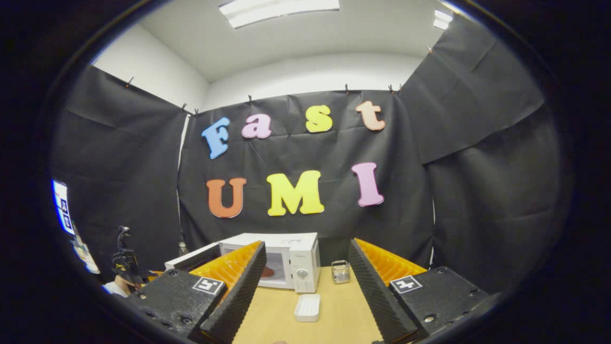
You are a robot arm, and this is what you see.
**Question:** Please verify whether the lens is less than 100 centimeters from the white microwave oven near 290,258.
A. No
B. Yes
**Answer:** B. Yes

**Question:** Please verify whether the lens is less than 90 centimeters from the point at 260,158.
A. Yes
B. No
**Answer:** B. No

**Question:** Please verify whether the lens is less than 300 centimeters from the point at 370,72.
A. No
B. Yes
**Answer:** B. Yes

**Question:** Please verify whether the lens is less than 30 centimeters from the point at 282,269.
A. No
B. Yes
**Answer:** A. No

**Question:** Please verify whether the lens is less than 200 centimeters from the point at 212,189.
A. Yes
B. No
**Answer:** A. Yes

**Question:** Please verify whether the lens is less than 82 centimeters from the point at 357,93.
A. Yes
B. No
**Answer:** B. No

